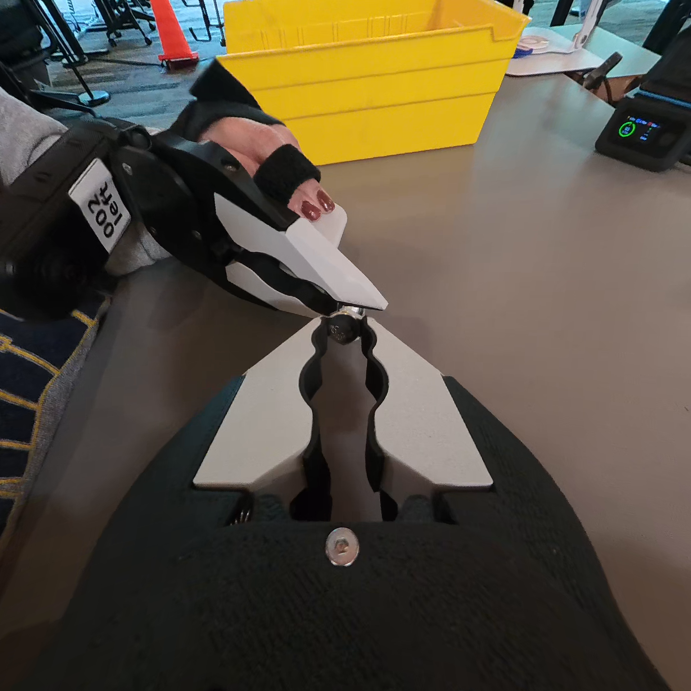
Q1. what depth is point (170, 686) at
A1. Approximately 37 mm

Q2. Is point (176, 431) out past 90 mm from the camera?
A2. Yes

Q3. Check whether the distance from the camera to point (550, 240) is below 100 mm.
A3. No

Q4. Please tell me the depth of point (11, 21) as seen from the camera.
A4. Approximately 1566 mm

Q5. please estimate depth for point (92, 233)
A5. Approximately 151 mm

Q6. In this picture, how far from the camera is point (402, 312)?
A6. Approximately 221 mm

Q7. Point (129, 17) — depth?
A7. Approximately 3025 mm

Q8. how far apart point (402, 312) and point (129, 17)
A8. Approximately 4967 mm

